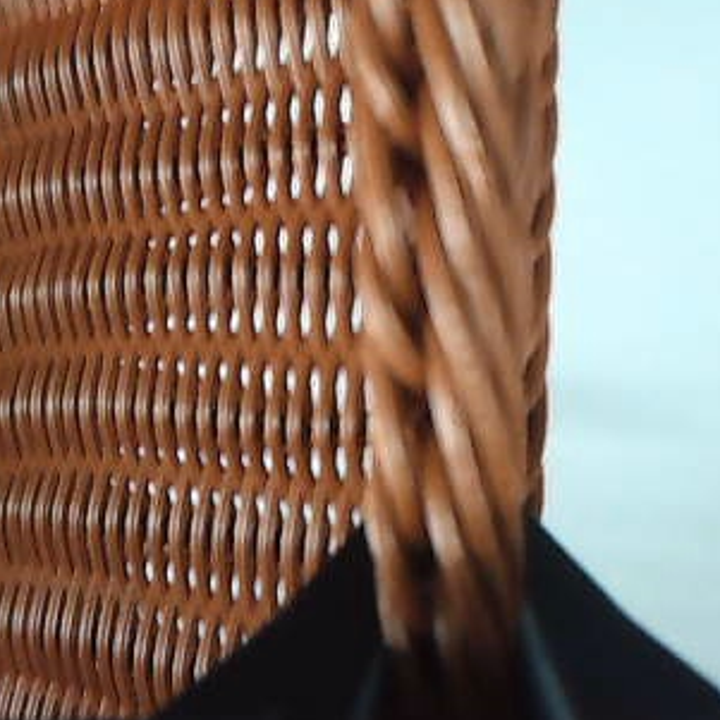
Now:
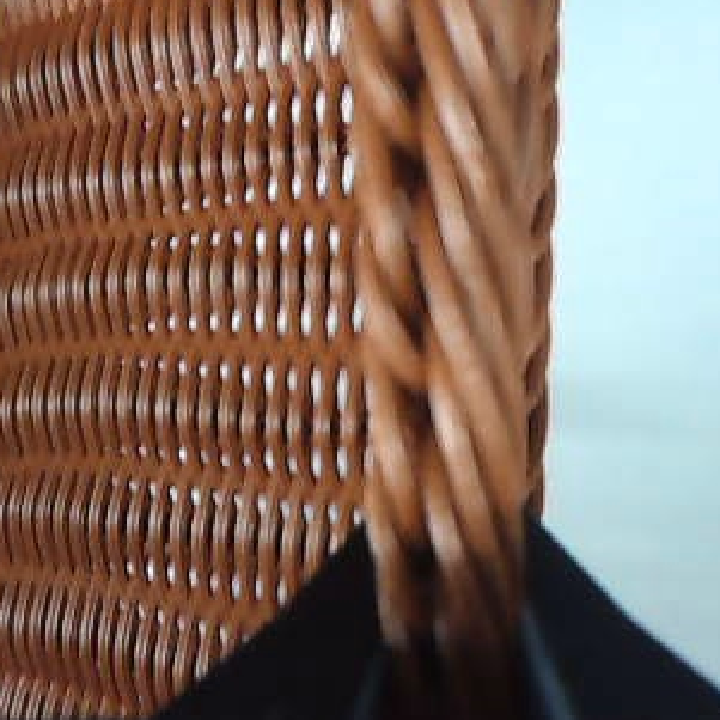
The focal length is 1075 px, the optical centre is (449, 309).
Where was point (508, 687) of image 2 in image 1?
on the gripper
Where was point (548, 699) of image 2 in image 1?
on the gripper
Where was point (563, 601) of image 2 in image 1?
on the gripper
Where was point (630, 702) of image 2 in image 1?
on the gripper
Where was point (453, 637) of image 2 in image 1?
on the gripper
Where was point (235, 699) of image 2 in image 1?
on the gripper
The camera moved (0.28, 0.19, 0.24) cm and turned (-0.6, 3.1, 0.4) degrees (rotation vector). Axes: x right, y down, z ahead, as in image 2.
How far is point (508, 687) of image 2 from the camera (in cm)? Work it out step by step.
In image 1: it moves with the camera, so can't triangulate
Depth by eye ≈ 9.4 cm
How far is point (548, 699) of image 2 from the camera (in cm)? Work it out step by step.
In image 1: it moves with the camera, so can't triangulate
Depth by eye ≈ 8.4 cm
